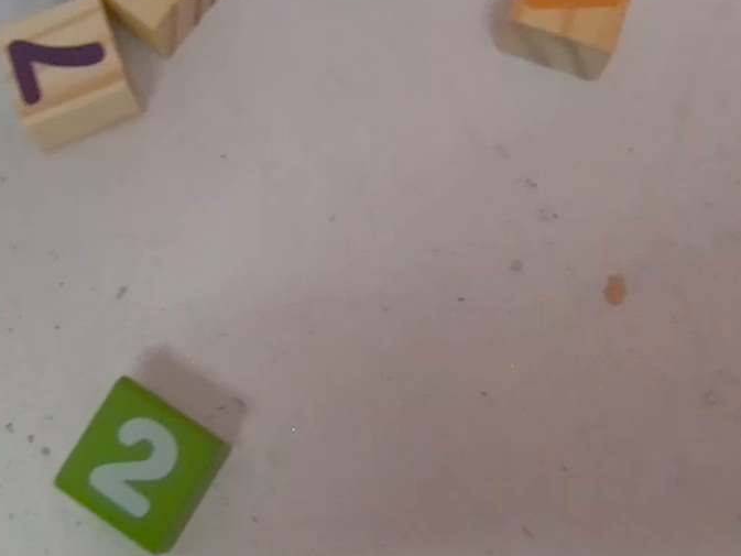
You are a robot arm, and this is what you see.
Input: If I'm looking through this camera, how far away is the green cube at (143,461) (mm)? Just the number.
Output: 178
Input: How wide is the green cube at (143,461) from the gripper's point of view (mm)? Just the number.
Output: 32
